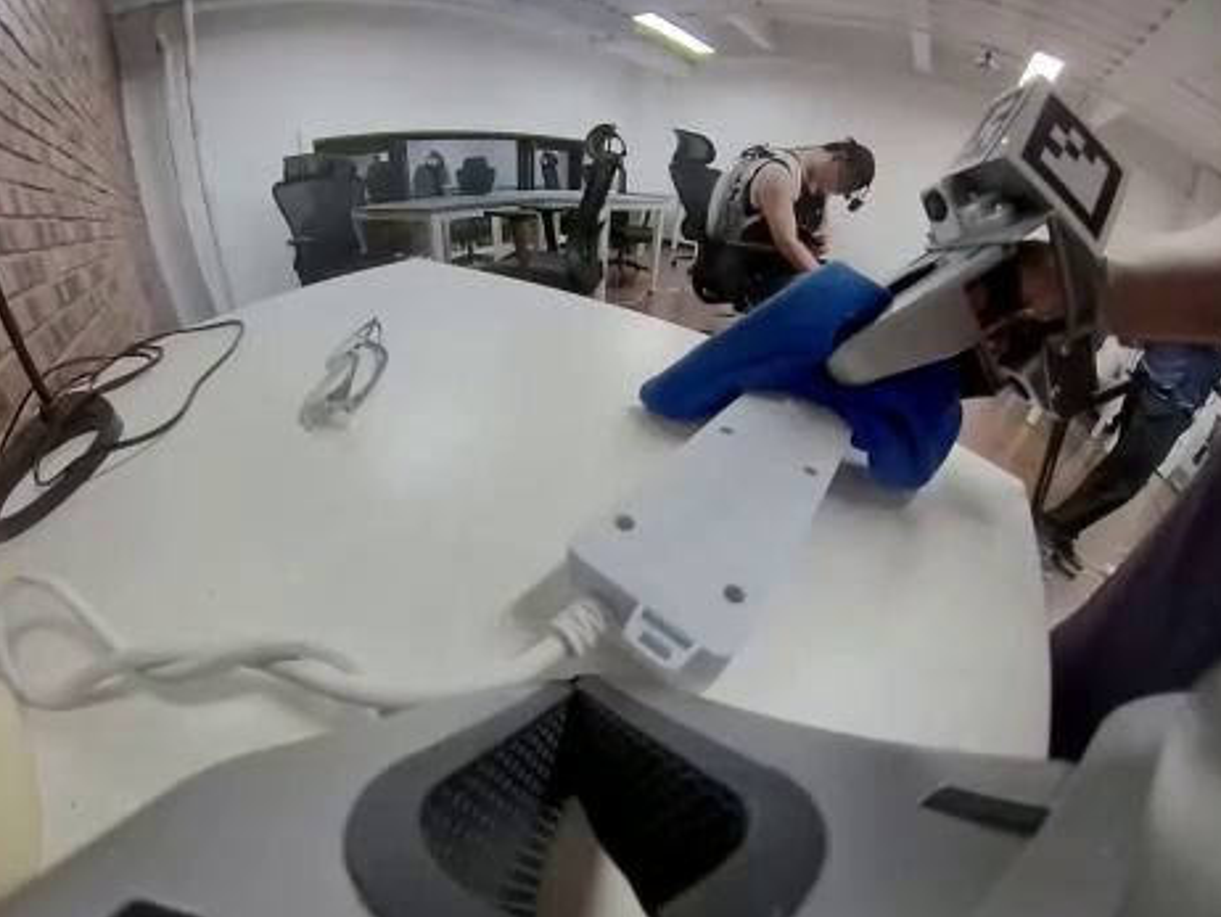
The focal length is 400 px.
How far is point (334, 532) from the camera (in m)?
0.15
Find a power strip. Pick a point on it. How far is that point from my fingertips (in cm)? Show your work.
Where the fingertips would meet: pixel (597, 665), depth ≈ 11.0 cm
Power strip: pixel (728, 516), depth ≈ 13.2 cm
Ahead = object depth − fingertip depth = 13.2 − 11.0 = 2.2 cm
Right of the fingertips ≈ 4.6 cm
Down from the fingertips ≈ -4.1 cm
Straight-line distance = √(ahead² + right² + down²) = √(2.2² + 4.6² + (-4.1)²) = 6.5 cm
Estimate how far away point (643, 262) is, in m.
3.47
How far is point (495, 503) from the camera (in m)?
0.17
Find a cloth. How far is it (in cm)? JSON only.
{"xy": [794, 355], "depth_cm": 17.0}
